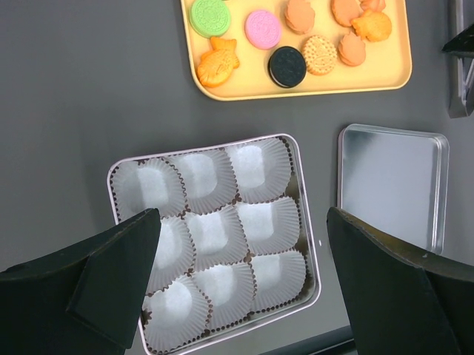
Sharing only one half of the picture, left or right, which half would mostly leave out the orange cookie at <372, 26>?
left
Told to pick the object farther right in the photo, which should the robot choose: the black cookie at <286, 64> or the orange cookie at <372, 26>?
the orange cookie
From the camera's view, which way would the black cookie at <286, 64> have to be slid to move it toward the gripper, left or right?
left
